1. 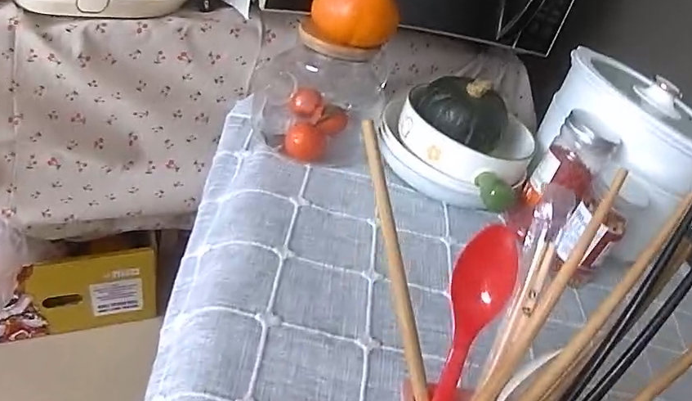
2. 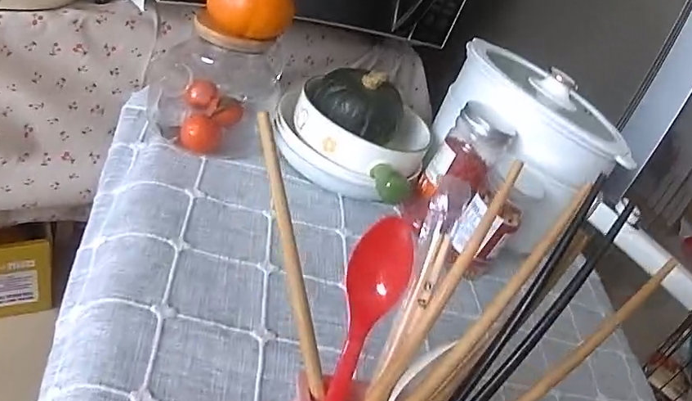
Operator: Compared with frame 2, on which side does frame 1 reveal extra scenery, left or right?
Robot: left
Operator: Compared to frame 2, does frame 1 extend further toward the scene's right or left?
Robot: left
